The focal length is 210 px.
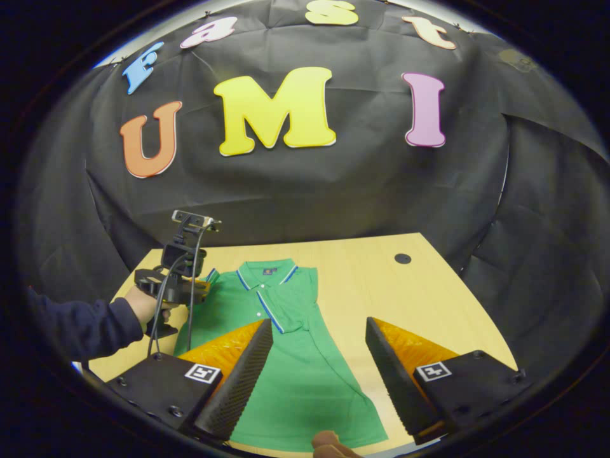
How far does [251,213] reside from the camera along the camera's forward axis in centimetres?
65.8

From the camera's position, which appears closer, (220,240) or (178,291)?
(178,291)

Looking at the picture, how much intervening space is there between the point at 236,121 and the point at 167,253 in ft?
1.54

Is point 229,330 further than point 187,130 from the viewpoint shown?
No

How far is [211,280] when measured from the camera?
0.53m

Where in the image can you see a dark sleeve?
(80,327)

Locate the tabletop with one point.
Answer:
[404,286]

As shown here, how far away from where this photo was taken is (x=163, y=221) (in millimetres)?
649

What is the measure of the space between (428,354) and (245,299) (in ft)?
1.54

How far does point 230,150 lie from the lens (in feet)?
1.81

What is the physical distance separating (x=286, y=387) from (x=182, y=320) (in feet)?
1.01

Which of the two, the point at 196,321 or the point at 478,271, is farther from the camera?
the point at 478,271

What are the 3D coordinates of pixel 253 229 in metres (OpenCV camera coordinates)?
(-0.179, 0.001, 0.692)

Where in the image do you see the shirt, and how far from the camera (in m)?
(290, 356), 0.316 m

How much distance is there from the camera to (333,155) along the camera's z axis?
56.4 centimetres

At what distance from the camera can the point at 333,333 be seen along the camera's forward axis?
36.7 centimetres

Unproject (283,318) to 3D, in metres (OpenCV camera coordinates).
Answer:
(-0.049, 0.220, 0.405)

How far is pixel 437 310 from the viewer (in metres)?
0.37

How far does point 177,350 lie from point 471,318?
27.03 inches

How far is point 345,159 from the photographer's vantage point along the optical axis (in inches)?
22.39
